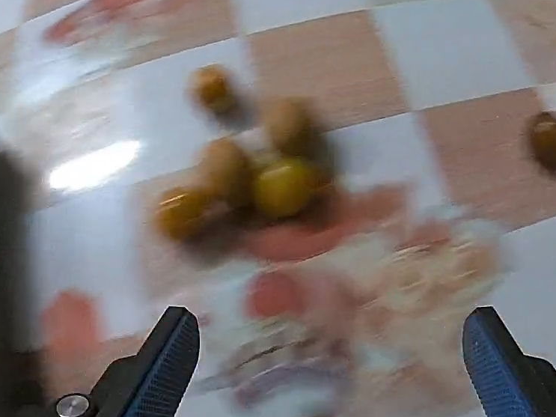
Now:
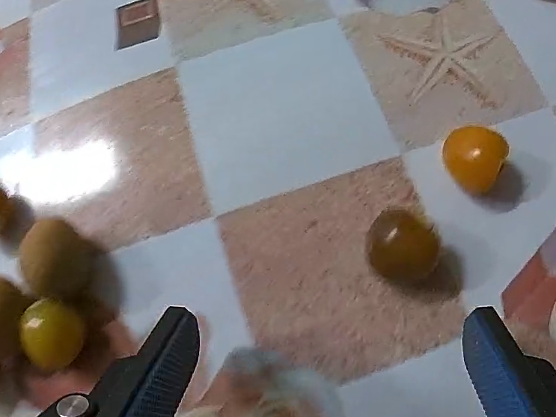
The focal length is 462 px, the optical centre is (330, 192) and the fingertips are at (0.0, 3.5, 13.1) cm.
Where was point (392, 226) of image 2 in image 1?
[547, 121]
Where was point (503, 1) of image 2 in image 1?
out of view
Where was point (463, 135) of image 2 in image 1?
out of view
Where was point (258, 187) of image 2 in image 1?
[442, 96]
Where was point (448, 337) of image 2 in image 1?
out of view
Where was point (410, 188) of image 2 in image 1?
[544, 107]
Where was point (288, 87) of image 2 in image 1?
[456, 33]
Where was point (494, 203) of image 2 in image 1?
out of view
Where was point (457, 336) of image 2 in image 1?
out of view
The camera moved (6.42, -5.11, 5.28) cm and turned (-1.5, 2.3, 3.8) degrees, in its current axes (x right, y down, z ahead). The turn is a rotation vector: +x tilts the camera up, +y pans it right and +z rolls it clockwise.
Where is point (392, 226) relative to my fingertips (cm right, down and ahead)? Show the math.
Same point in image 1: (547, 121)
Lens distortion: too large to triangulate
Estimated depth: about 13.0 cm
Right of the camera = (x - centre x) * depth / focal length = (392 - 330) * 13.0 / 462 = 1.7 cm
Down from the camera = (y - centre y) * depth / focal length = (226 - 192) * 13.0 / 462 = 1.0 cm
From the fingertips = (right, down, depth) - fingertips = (1.7, 1.0, 13.0) - (0.0, 3.5, 13.1) = (1.7, -2.5, -0.1) cm
Between the fingers? no
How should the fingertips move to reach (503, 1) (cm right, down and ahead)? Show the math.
Same point in image 1: out of view, so can't triangulate
Estimated depth: about 18.2 cm
Right of the camera: about 7.7 cm
Down from the camera: about -8.4 cm
From the fingertips = (right, down, depth) - fingertips = (7.7, -8.4, 18.2) - (0.0, 3.5, 13.1) = (7.7, -11.9, 5.1) cm
Between the fingers? no
